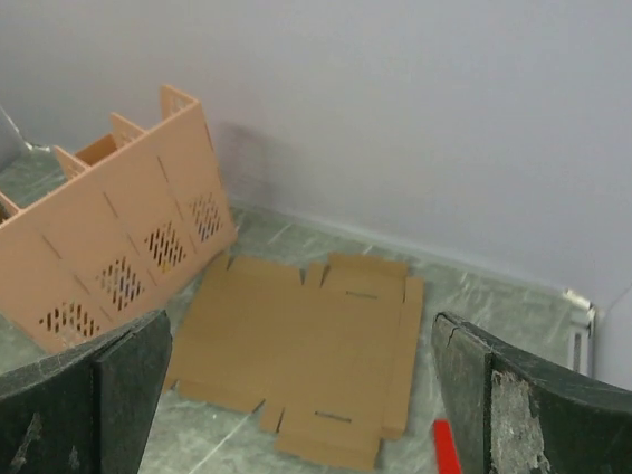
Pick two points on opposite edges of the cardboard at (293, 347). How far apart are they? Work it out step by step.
True size ≈ 27.0 cm
Opposite edges: (279, 450), (304, 276)
Size in the image = sqrt((304 - 279)^2 + (450 - 276)^2) = 176 px
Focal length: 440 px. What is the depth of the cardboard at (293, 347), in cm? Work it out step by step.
Distance = focal length * true size / size in the image = 440 * 27.0 / 176 = 67.5 cm
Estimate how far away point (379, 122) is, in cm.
58.6
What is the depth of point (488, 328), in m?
0.66
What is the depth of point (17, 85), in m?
0.83
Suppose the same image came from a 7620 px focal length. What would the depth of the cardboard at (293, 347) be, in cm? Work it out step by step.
Distance = focal length * true size / size in the image = 7620 * 27.0 / 176 = 1169.0 cm
